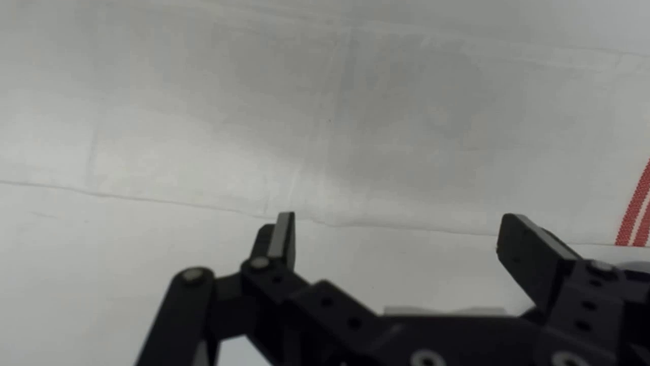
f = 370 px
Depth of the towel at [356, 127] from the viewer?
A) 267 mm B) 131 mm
A) 267 mm
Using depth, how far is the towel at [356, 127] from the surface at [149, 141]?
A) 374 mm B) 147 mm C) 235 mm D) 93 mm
B) 147 mm
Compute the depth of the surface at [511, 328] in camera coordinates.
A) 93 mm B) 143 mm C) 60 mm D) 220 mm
A) 93 mm
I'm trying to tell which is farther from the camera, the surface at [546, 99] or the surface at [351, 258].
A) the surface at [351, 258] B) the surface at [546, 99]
A) the surface at [351, 258]
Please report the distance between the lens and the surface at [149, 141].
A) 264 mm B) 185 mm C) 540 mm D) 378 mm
A) 264 mm
